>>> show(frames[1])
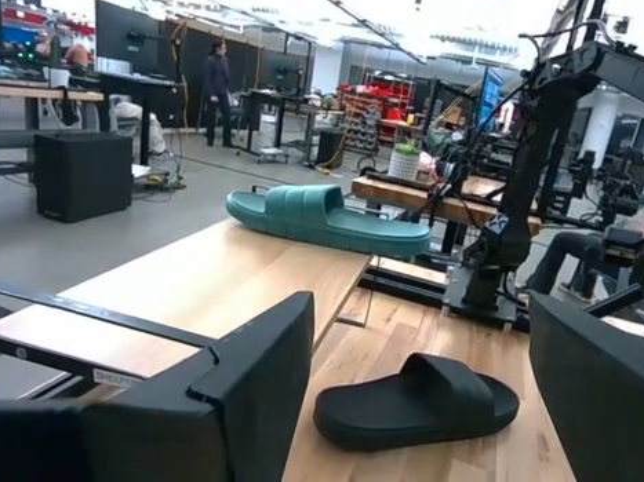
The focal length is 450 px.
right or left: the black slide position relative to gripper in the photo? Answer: right
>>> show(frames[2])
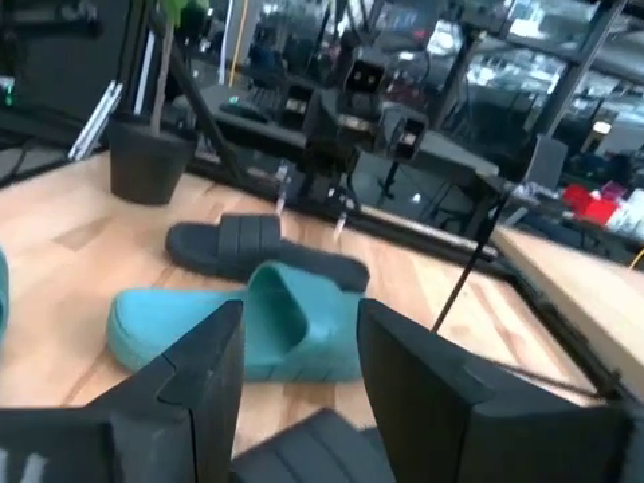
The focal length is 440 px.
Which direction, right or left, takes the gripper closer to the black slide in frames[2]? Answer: left
